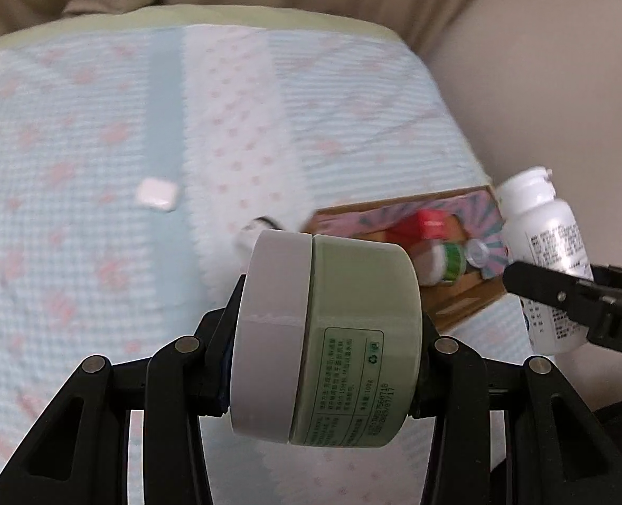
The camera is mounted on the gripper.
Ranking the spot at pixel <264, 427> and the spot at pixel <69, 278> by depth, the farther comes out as the spot at pixel <69, 278>.
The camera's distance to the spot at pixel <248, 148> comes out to 0.472 metres.
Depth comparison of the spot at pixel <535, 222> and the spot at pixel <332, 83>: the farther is the spot at pixel <332, 83>.
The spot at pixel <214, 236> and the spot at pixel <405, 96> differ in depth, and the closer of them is the spot at pixel <214, 236>.
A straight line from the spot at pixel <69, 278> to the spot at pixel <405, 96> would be 0.697 metres long.
